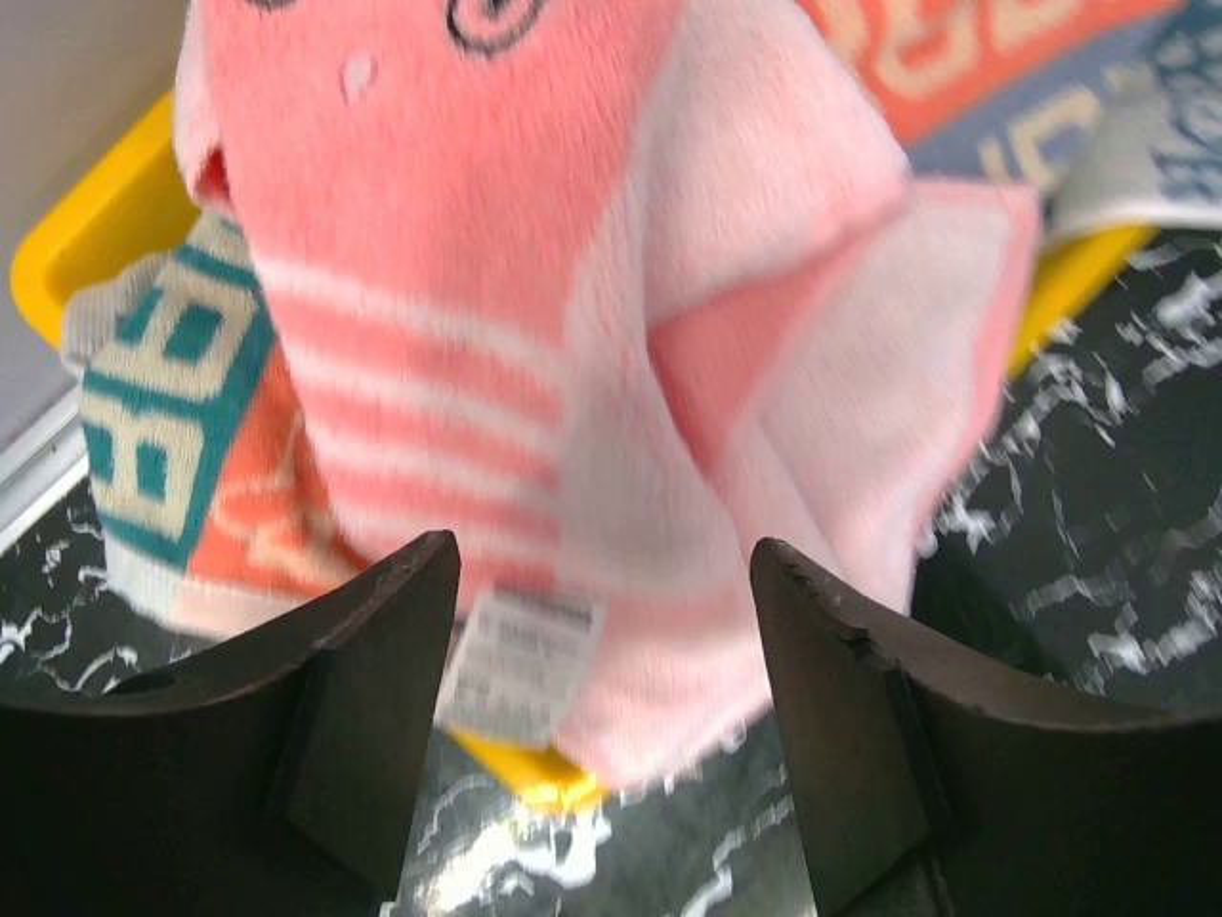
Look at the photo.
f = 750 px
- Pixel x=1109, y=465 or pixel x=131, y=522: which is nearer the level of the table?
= pixel x=1109, y=465
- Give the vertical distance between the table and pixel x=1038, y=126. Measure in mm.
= 78
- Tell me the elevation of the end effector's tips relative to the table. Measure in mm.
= 140
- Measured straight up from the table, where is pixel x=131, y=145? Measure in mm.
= 66
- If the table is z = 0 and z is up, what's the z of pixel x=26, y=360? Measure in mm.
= 18
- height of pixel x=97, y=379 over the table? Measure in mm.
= 87
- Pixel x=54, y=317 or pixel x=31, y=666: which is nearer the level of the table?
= pixel x=31, y=666
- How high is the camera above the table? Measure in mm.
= 289
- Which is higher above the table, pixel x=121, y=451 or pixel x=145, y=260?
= pixel x=121, y=451
